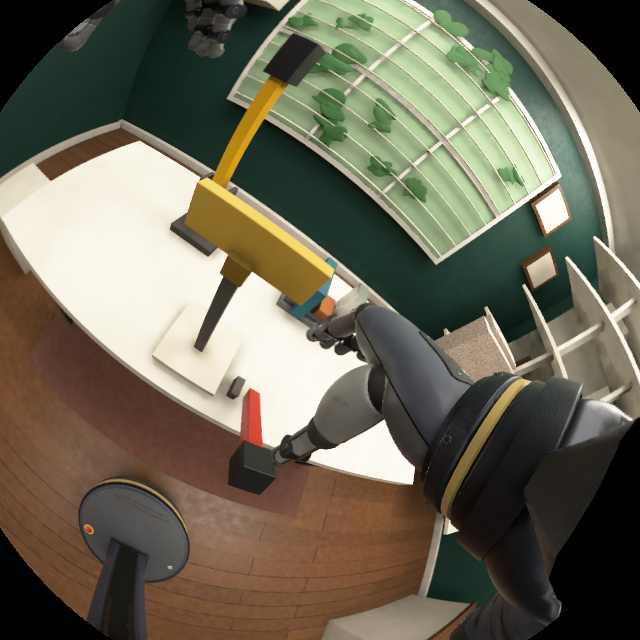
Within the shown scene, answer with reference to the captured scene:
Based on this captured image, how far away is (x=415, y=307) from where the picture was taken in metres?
2.710

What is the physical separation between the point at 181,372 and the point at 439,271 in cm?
251.8

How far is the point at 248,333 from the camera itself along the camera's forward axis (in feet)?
2.147

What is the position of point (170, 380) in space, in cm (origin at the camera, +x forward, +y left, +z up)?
(45.9, 35.9, -14.5)

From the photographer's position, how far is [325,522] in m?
1.169

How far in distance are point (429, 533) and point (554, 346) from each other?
2.323 meters

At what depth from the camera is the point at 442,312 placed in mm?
2646

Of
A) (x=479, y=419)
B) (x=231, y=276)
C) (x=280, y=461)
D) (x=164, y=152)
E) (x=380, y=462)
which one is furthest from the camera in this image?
(x=164, y=152)

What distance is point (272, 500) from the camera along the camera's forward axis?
3.514ft

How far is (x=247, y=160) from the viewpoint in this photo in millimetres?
1832

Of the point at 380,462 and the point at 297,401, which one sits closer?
the point at 297,401

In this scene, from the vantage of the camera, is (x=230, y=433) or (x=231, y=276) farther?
(x=230, y=433)

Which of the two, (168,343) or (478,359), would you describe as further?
(478,359)

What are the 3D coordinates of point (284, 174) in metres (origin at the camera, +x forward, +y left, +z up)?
(1.898, 0.343, 1.406)

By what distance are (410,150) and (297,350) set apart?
1.791m

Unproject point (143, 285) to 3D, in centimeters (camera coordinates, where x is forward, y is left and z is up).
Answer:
(50.1, 48.8, 9.5)

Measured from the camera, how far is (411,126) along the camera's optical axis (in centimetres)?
124.2

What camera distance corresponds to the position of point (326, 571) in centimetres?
93.1

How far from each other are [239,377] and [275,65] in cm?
73.9

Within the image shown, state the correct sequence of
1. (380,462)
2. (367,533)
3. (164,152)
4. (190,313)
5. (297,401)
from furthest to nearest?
(164,152)
(367,533)
(380,462)
(297,401)
(190,313)

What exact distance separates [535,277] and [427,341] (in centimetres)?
297.3

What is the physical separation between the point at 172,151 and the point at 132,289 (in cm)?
247.9

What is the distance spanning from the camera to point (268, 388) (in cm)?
61.5
